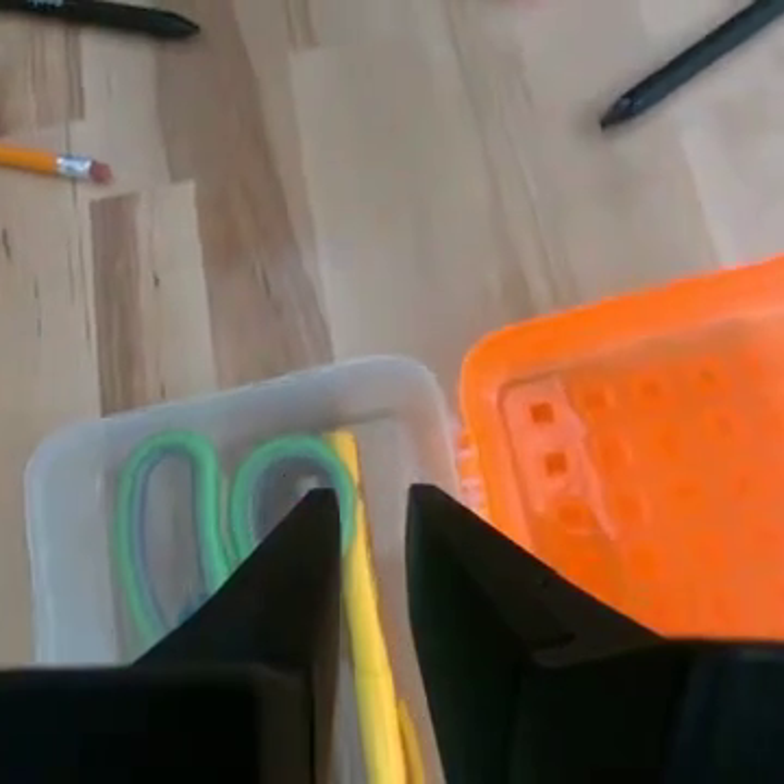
Moving the black pen at (726, 42) toward the green-handled scissors at (227, 534): up or down, as seen in the picture?
Answer:
down
To get to the green-handled scissors at (227, 534), must the black pen at (726, 42) move right or left in the picture?
Answer:
left
Say the robot moves its gripper 26 centimetres forward in the direction it's pointing. Would the fingertips end up past where they'd be level with the black pen at (726, 42)?
Answer:
Yes.
Moving forward 5 centimetres, would the gripper's fingertips go farther than the green-handled scissors at (227, 534)?
Answer:
No.
